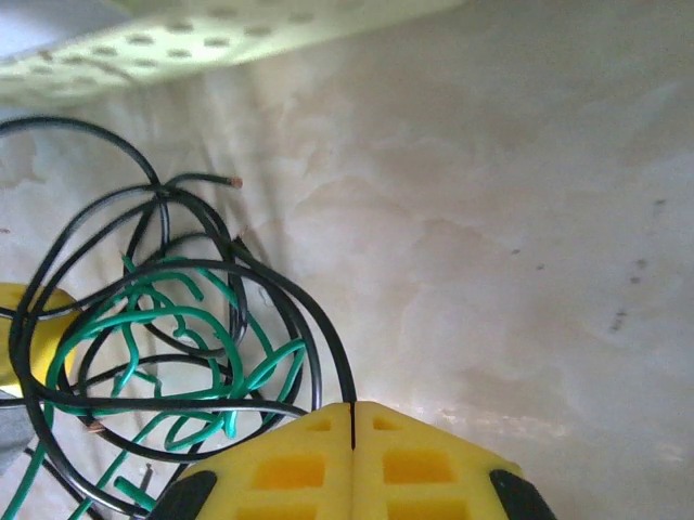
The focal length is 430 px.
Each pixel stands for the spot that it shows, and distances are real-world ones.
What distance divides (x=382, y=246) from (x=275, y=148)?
2.06 inches

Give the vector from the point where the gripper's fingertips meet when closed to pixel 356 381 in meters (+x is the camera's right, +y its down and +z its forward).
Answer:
(0.003, 0.007, 0.061)

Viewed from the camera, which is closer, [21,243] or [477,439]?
[477,439]

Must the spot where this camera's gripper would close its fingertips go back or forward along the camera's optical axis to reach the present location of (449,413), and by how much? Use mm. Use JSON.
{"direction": "forward", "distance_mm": 49}

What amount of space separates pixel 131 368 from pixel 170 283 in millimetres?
39

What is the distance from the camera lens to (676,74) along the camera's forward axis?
10.5cm

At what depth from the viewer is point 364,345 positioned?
0.494 ft

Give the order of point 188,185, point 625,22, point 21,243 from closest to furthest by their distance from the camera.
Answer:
point 625,22 < point 188,185 < point 21,243

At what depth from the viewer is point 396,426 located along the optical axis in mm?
79

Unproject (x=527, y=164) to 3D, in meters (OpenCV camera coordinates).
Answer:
(0.052, -0.029, 0.122)

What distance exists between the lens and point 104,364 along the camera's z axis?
0.208m

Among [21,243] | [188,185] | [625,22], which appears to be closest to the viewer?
[625,22]

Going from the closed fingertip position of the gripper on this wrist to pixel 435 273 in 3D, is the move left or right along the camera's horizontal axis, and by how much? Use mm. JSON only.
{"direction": "right", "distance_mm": 28}

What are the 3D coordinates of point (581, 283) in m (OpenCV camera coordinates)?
(0.067, 0.005, 0.121)

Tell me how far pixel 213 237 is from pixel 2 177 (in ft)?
0.492

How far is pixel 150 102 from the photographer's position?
0.172 metres

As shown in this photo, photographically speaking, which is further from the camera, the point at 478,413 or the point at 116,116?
the point at 116,116

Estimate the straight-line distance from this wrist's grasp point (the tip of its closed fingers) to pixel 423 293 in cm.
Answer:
5.8

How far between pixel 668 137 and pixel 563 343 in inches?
2.42

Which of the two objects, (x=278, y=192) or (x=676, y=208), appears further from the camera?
(x=278, y=192)

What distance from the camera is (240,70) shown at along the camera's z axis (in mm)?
153

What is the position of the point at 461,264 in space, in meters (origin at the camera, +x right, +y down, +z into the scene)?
(0.036, 0.000, 0.133)

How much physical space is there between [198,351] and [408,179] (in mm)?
108

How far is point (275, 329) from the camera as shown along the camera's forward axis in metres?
0.165

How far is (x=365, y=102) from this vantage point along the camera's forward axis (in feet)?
0.451

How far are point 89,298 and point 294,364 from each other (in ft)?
0.262

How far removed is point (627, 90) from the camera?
0.359 feet
